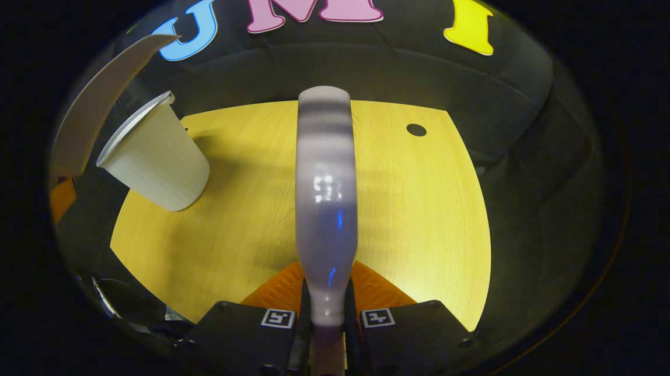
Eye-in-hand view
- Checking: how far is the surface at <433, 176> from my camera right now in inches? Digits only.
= 11.6
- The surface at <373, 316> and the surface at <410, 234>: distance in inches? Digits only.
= 7.9
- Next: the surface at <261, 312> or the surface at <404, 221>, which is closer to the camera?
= surface at <261, 312>
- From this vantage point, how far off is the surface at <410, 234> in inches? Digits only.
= 9.6
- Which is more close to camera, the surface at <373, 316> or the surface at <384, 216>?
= surface at <373, 316>
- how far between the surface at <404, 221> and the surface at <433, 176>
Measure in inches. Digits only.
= 4.5
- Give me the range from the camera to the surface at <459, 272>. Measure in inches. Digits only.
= 8.2
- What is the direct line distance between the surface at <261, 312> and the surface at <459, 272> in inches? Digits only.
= 11.0
